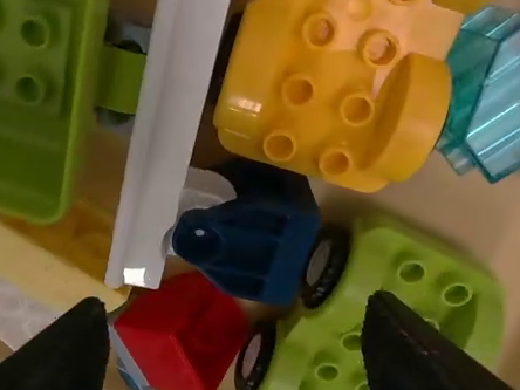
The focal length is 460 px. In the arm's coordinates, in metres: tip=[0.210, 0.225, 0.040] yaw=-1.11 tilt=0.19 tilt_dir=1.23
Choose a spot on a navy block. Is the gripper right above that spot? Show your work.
Navy block: at (254, 237)
Where the gripper would land: (253, 236)
Error right in the image ≈ 0.001 m
Error up in the image ≈ 0.000 m
Image right, in the arm's axes = (cos(yaw), sin(yaw)) = (cos(-1.11), sin(-1.11)) = (0.445, -0.896)
Image up, in the arm's axes = (-sin(yaw), cos(yaw)) = (0.896, 0.445)
Move = error right × image right + error up × image up = 0.001 × (0.445, -0.896) + 0.000 × (0.896, 0.445) = (0.000, -0.001) m
Goal = tip + move = (0.210, 0.225) + (0.000, -0.001) = (0.210, 0.224) m
Distance to move = √(0.000² + (-0.001)²) = 0.001 m
Lined up (within 0.02 m)? 0.001 < 0.02, so yes
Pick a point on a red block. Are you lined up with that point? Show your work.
Red block: at (185, 335)
Where the gripper would land: (253, 236)
Error right in the image ≈ -0.024 m
Error up in the image ≈ -0.046 m
Image right, in the arm's axes = (cos(yaw), sin(yaw)) = (cos(-1.11), sin(-1.11)) = (0.445, -0.896)
Image up, in the arm's axes = (-sin(yaw), cos(yaw)) = (0.896, 0.445)
Move = error right × image right + error up × image up = -0.024 × (0.445, -0.896) + (-0.046) × (0.896, 0.445) = (-0.052, 0.001) m
Goal = tip + move = (0.210, 0.225) + (-0.052, 0.001) = (0.158, 0.226) m
Distance to move = √((-0.052)² + 0.001²) = 0.052 m
Lined up (within 0.02 m)? 0.052 ≥ 0.02, so no
